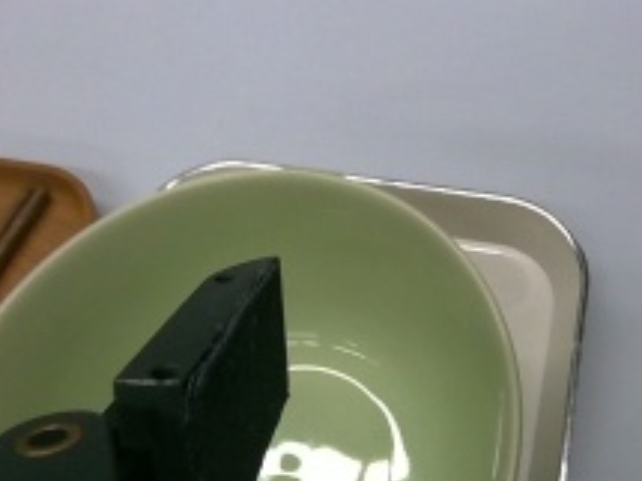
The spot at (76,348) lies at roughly 6.7 inches from the camera.
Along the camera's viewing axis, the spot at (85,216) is 9.8 inches out.
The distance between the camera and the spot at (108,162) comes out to 10.8 inches.
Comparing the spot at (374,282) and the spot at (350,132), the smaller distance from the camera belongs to the spot at (374,282).
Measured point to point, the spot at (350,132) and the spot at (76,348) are 5.2 inches apart.
